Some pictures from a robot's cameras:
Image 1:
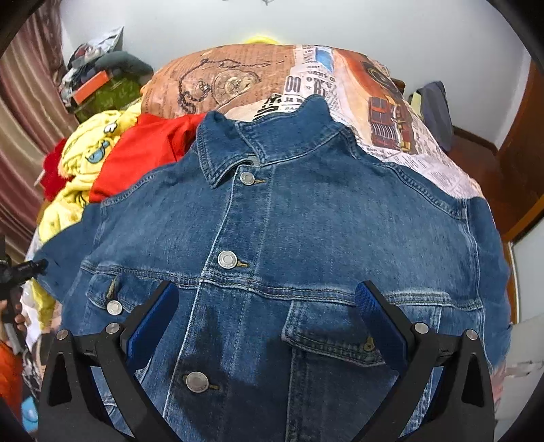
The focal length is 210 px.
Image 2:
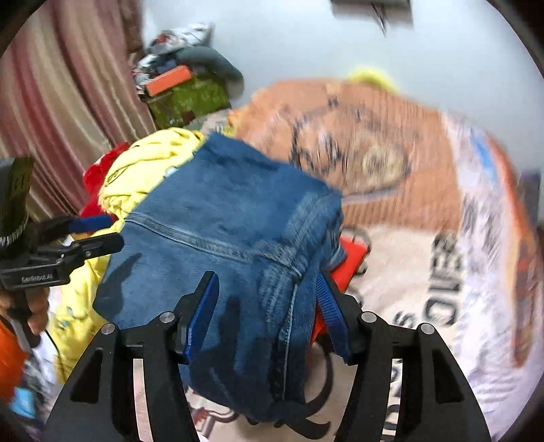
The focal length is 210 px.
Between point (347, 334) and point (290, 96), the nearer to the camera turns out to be point (347, 334).
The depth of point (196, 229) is 8.0 inches.
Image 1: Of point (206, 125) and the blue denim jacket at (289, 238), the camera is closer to the blue denim jacket at (289, 238).
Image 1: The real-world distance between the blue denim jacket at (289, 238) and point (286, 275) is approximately 1.4 inches.
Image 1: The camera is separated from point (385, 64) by 33.6 inches.
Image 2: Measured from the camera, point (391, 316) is 6.2 inches away.
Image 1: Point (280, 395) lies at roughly 4.2 inches from the camera.
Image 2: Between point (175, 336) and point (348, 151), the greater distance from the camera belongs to point (348, 151).
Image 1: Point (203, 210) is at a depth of 8.4 inches.
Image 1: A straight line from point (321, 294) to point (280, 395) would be 3.2 inches long.
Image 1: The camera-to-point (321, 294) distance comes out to 5.9 inches.
